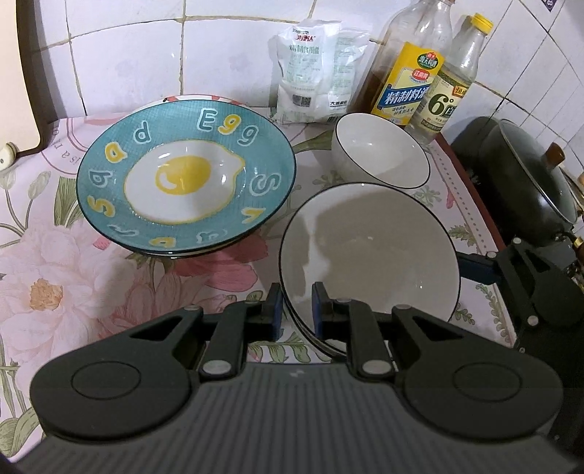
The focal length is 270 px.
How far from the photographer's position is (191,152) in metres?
0.26

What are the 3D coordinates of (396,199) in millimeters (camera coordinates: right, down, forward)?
(75, -21, 194)

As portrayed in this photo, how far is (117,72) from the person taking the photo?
0.25 m

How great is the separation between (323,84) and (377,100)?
8.4 centimetres

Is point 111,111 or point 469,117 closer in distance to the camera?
point 111,111

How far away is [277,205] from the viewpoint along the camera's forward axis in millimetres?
208

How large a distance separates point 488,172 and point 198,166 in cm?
45.9

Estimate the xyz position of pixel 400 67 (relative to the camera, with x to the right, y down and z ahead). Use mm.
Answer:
(132, -204, 285)

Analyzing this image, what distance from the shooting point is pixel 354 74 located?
317 millimetres

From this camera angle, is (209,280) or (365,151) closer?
(209,280)

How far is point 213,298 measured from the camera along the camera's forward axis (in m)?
0.21

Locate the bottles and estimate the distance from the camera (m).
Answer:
(408, 72), 0.290 m

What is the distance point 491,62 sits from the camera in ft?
1.10

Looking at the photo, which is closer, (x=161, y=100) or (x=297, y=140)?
(x=161, y=100)

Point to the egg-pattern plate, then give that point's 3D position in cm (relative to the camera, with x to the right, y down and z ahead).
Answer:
[185, 182], at (-10.0, -4.2, 23.2)

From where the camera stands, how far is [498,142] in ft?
1.19

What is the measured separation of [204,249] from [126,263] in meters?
0.10

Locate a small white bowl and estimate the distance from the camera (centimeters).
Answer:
[379,149], 33.2 centimeters

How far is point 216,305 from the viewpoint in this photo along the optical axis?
212 millimetres

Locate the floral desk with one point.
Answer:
(54, 269)

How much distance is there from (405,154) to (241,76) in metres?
0.24

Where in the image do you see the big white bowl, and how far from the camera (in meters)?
(369,252), 0.206 meters
